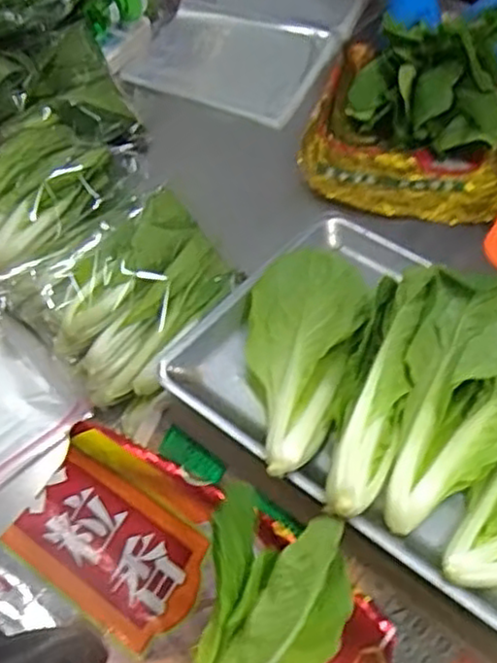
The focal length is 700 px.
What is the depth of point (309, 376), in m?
0.53
